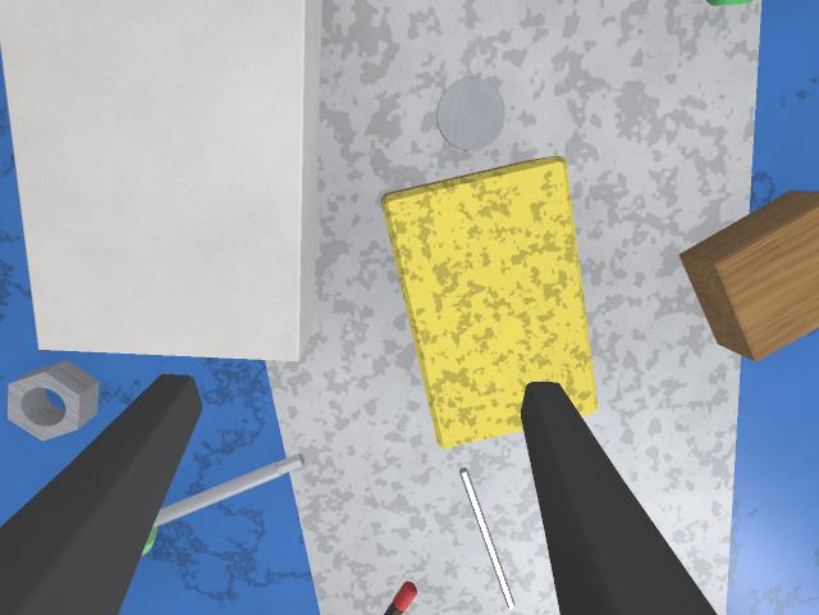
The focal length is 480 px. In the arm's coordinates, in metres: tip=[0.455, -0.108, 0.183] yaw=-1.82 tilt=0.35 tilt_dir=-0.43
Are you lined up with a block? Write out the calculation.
Block: at (760, 276)
Spot straight below the gripper: (368, 299)
Gap right in the picture ≈ 0.145 m
Gap up in the picture ≈ 0.016 m
Picture right, in the arm's axes = (cos(yaw), sin(yaw)) = (cos(-1.82), sin(-1.82)) = (-0.247, -0.969)
Picture up, in the arm's axes = (-sin(yaw), cos(yaw)) = (0.969, -0.247)
Move = gap right × picture right + gap up × picture up = 0.145 × (-0.247, -0.969) + 0.016 × (0.969, -0.247) = (-0.020, -0.144) m
New position = tip + move = (0.455, -0.108) + (-0.020, -0.144) = (0.435, -0.252) m
Length of the move = √((-0.020)² + (-0.144)²) = 0.145 m
Lined up (within 0.02 m)? 0.145 ≥ 0.02, so no
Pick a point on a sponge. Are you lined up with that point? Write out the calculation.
Sponge: at (492, 294)
Spot straight below the gripper: (368, 299)
Gap right in the picture ≈ 0.043 m
Gap up in the picture ≈ 0.011 m
Picture right, in the arm's axes = (cos(yaw), sin(yaw)) = (cos(-1.82), sin(-1.82)) = (-0.247, -0.969)
Picture up, in the arm's axes = (-sin(yaw), cos(yaw)) = (0.969, -0.247)
Move = gap right × picture right + gap up × picture up = 0.043 × (-0.247, -0.969) + 0.011 × (0.969, -0.247) = (0.000, -0.044) m
New position = tip + move = (0.455, -0.108) + (0.000, -0.044) = (0.455, -0.152) m
Length of the move = √(0.000² + (-0.044)²) = 0.044 m
Lined up (within 0.02 m)? 0.044 ≥ 0.02, so no
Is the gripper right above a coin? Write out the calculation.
Coin: at (470, 114)
Spot straight below the gripper: (368, 299)
Gap right in the picture ≈ 0.038 m
Gap up in the picture ≈ 0.071 m
Picture right, in the arm's axes = (cos(yaw), sin(yaw)) = (cos(-1.82), sin(-1.82)) = (-0.247, -0.969)
Picture up, in the arm's axes = (-sin(yaw), cos(yaw)) = (0.969, -0.247)
Move = gap right × picture right + gap up × picture up = 0.038 × (-0.247, -0.969) + 0.071 × (0.969, -0.247) = (0.059, -0.054) m
New position = tip + move = (0.455, -0.108) + (0.059, -0.054) = (0.514, -0.162) m
Length of the move = √(0.059² + (-0.054)²) = 0.080 m
Lined up (within 0.02 m)? 0.080 ≥ 0.02, so no
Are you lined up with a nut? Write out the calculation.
Nut: at (41, 410)
Spot straight below the gripper: (368, 299)
Gap right in the picture ≈ -0.131 m
Gap up in the picture ≈ -0.046 m
Picture right, in the arm's axes = (cos(yaw), sin(yaw)) = (cos(-1.82), sin(-1.82)) = (-0.247, -0.969)
Picture up, in the arm's axes = (-sin(yaw), cos(yaw)) = (0.969, -0.247)
Move = gap right × picture right + gap up × picture up = -0.131 × (-0.247, -0.969) + (-0.046) × (0.969, -0.247) = (-0.012, 0.138) m
New position = tip + move = (0.455, -0.108) + (-0.012, 0.138) = (0.443, 0.030) m
Length of the move = √((-0.012)² + 0.138²) = 0.139 m
Lined up (within 0.02 m)? 0.139 ≥ 0.02, so no
